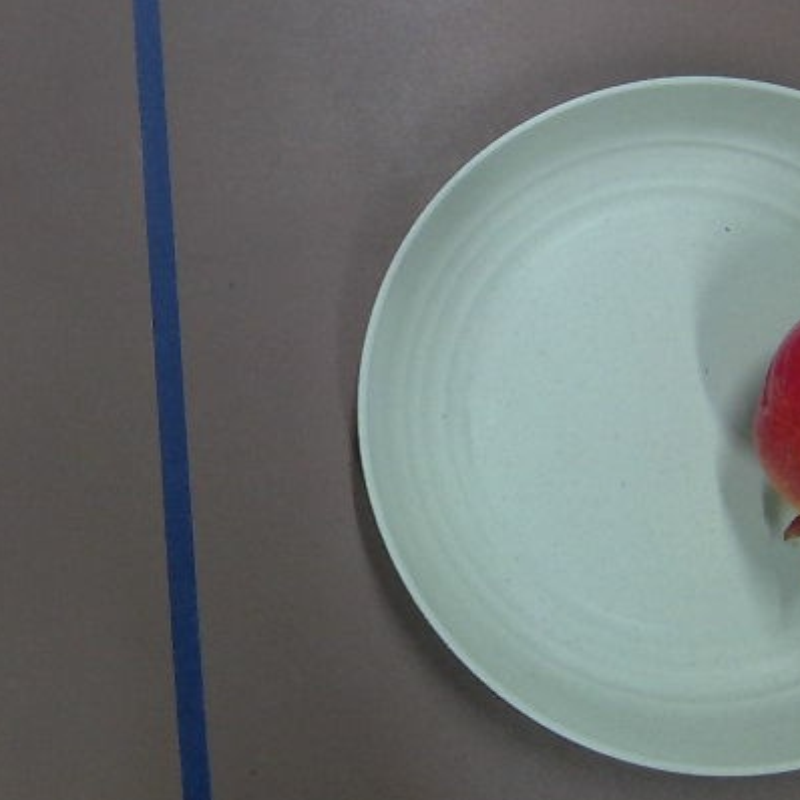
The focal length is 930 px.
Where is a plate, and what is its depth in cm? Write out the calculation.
Location: (583, 310)
Opposite edges: (655, 81), (655, 766)
Span in pixels = 766 - 81 = 685 px
Physical span ~ 23.1 cm
Distance = focal length * physical span / span in pixels = 930 * 23.1 / 685 = 31.4 cm
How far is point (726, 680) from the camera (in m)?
0.313
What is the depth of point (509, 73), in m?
0.347
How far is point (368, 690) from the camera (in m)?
0.331
